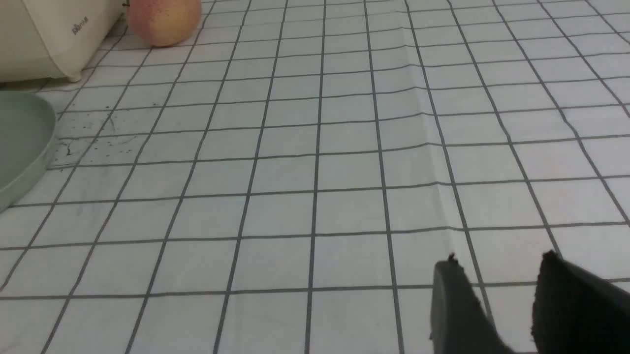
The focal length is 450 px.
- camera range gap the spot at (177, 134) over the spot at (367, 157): 2.1 inches.
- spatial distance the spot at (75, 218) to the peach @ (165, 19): 9.5 inches.
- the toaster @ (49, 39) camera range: 16.0 inches.
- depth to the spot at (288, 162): 13.1 inches.
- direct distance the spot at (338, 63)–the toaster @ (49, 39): 10.4 inches.
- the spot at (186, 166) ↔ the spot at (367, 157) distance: 5.5 inches.
